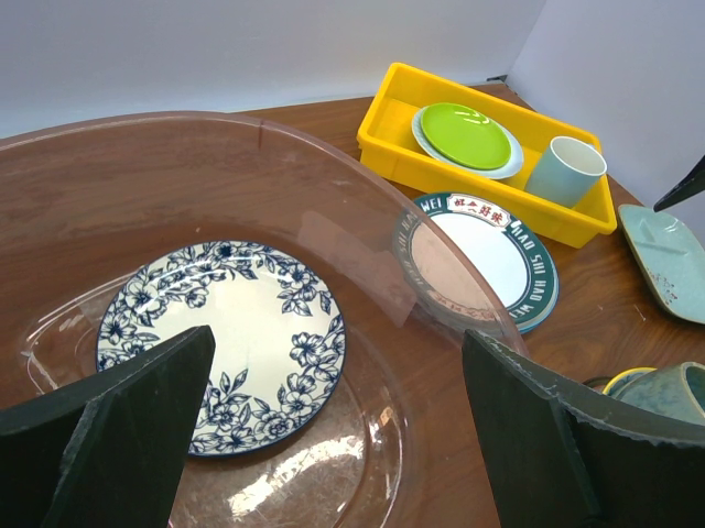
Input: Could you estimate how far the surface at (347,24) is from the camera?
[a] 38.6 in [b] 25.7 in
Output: [b]
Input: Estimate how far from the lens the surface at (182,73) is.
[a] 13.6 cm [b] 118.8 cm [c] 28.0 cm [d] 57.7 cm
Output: [d]
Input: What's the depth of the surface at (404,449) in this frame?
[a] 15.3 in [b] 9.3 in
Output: [a]
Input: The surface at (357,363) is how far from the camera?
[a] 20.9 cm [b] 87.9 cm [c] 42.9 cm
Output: [c]
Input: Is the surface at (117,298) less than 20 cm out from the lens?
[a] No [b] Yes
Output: [a]
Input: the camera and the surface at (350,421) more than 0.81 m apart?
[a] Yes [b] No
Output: [b]
